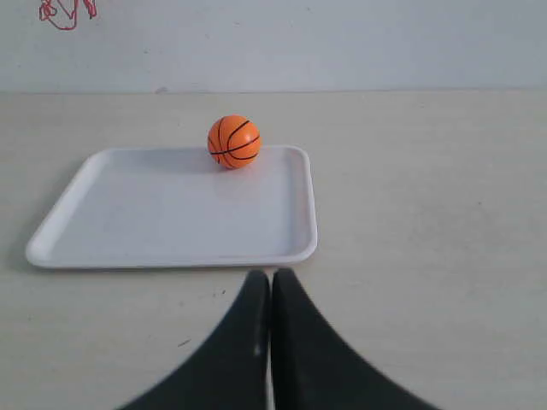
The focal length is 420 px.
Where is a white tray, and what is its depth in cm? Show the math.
Location: (170, 223)
Edges: (51, 209), (314, 205)
Apparent size = sqrt((314 - 51)^2 + (209 - 205)^2) = 263 px
Real size: about 26.2 cm
Distance from the camera = focal length * real size / apparent size = 420 * 26.2 / 263 = 41.8 cm
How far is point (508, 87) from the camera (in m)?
0.647
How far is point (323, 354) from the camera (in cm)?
7.6
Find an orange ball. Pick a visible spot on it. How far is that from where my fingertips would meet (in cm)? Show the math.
Where the fingertips would meet: pixel (270, 299), depth: about 12.0 cm
Orange ball: pixel (233, 141), depth: about 44.7 cm
Forward = object depth - fingertip depth = 44.7 - 12.0 = 32.7 cm
Right of the fingertips: about -4.0 cm
Down from the fingertips: about -8.1 cm
Total distance = sqrt(forward^2 + right^2 + down^2) = sqrt(32.7^2 + (-4.0)^2 + (-8.1)^2) = 33.9 cm
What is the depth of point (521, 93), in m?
0.633
